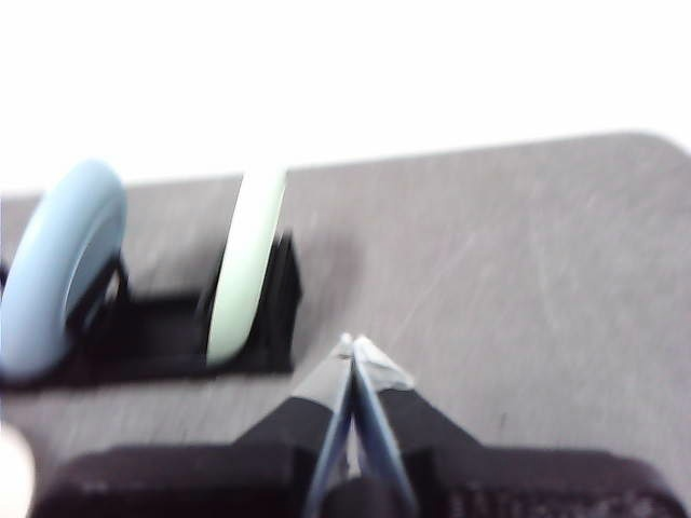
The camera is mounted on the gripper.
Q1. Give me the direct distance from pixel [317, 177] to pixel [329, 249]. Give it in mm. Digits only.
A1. 207

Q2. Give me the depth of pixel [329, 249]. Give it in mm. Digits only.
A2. 591

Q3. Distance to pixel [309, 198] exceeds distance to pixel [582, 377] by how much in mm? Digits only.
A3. 316

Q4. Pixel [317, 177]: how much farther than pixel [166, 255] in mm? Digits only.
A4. 140

